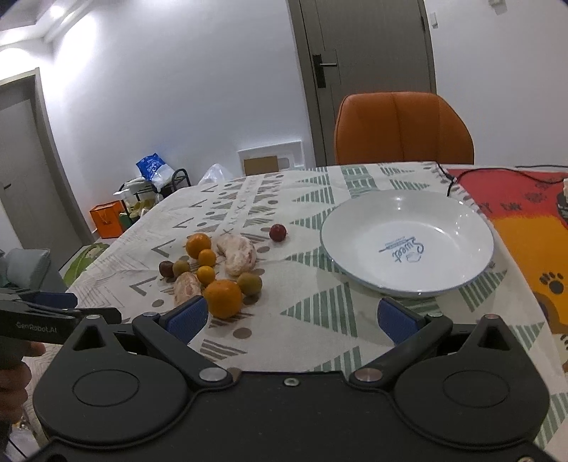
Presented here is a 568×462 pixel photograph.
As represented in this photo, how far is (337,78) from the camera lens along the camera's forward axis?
149.6cm

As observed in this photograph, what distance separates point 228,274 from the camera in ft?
1.10

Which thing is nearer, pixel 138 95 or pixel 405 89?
pixel 405 89

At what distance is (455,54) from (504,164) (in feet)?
2.30

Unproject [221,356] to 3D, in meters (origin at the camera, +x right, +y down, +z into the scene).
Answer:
(-0.066, 0.114, 0.224)

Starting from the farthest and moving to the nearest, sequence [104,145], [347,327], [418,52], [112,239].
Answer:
1. [112,239]
2. [104,145]
3. [418,52]
4. [347,327]

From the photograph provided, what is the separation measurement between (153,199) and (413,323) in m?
2.32

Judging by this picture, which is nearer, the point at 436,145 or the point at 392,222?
the point at 392,222

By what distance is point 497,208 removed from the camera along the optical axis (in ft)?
1.18

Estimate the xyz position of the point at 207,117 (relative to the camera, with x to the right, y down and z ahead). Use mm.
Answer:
(-617, -856, 1732)

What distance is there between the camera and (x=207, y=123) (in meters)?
1.76

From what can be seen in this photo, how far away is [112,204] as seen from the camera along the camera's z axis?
6.875ft

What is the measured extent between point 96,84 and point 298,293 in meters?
2.59

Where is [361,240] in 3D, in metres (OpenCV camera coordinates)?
(0.091, 0.008, 0.336)

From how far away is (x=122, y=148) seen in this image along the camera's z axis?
1917 mm

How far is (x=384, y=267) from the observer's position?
0.947 feet

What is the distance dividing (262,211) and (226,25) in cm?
169.0

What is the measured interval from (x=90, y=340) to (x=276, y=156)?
6.041 ft

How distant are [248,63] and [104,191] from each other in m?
1.87

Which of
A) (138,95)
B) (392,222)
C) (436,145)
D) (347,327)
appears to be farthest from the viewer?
(138,95)

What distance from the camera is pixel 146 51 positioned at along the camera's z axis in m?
1.45

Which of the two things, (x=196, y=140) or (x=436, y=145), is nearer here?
(x=436, y=145)

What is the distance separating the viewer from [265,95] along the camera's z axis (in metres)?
1.61
